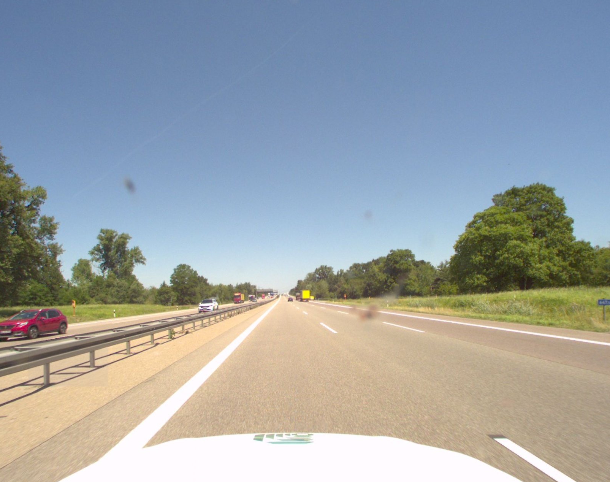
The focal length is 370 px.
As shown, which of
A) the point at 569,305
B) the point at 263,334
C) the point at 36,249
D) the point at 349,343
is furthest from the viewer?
the point at 36,249

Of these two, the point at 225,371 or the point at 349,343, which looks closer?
the point at 225,371

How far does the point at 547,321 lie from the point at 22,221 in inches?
2138

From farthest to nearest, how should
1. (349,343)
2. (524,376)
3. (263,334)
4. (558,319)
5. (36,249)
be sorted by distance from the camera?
(36,249), (558,319), (263,334), (349,343), (524,376)

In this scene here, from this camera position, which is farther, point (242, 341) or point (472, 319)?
point (472, 319)

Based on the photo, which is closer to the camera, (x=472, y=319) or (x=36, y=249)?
(x=472, y=319)

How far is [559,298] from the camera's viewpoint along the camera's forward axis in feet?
90.5

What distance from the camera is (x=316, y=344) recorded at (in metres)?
11.3

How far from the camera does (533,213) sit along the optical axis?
5660cm

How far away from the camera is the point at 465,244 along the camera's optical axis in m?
53.3

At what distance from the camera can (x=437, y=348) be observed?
10626 mm

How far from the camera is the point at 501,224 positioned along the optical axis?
2022 inches

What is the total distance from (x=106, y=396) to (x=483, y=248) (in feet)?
176

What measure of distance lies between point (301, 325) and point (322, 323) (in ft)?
5.85

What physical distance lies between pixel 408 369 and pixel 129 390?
541 cm

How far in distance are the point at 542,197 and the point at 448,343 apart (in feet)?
190

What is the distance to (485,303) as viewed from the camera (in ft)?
95.5

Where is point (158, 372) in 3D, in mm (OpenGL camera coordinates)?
(-3067, -2698, -7179)

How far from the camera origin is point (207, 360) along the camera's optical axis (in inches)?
331

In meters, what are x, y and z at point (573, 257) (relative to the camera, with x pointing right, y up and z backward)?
(37.80, -2.75, -55.48)

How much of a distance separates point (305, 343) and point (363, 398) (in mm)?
6659

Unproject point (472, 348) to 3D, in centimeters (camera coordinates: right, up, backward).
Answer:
(471, -304, -1049)

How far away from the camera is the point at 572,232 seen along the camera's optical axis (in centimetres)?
5441
